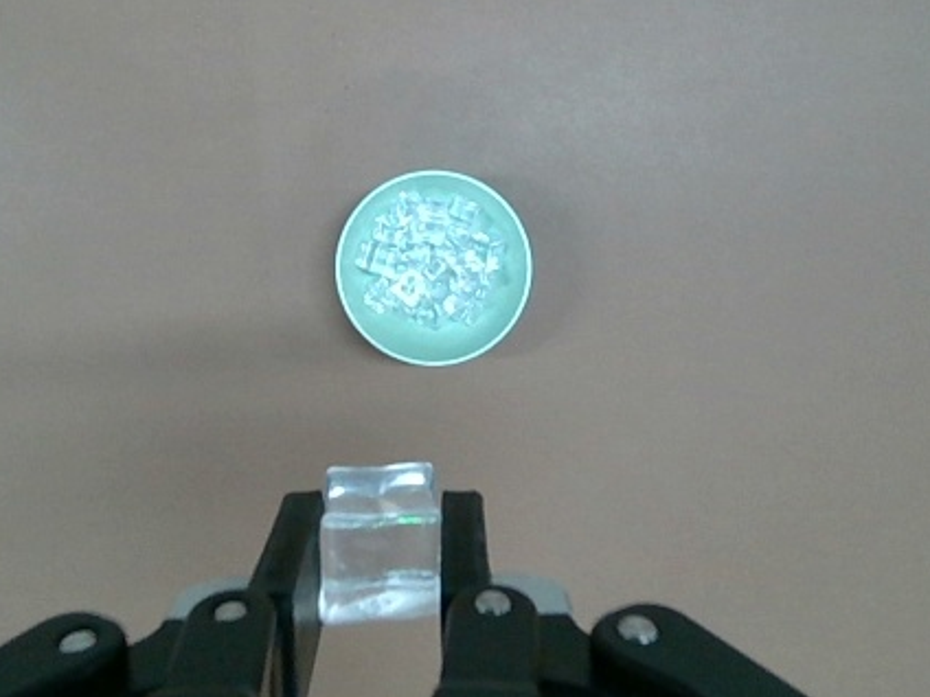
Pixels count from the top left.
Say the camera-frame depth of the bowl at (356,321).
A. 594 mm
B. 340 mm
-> A. 594 mm
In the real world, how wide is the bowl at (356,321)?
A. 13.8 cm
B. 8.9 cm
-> A. 13.8 cm
